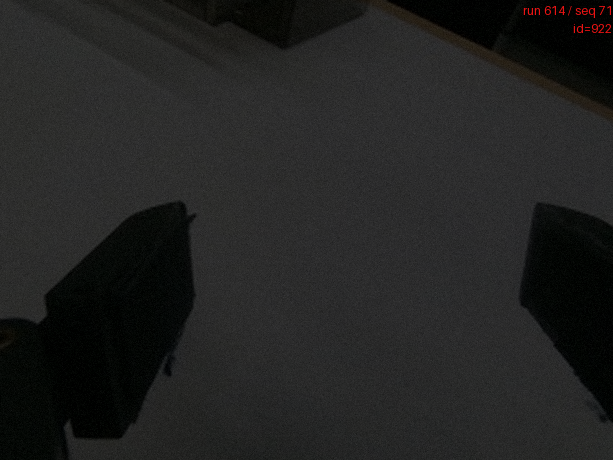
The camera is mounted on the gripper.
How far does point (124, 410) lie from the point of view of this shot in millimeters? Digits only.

72

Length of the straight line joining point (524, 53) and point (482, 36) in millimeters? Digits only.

149

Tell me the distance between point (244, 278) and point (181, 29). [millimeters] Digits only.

204

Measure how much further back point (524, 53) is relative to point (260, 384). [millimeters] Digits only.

1381

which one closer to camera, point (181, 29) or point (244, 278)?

point (244, 278)

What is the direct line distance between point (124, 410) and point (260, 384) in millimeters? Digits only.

85

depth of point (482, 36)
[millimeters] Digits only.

1572

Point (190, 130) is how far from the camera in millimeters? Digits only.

234

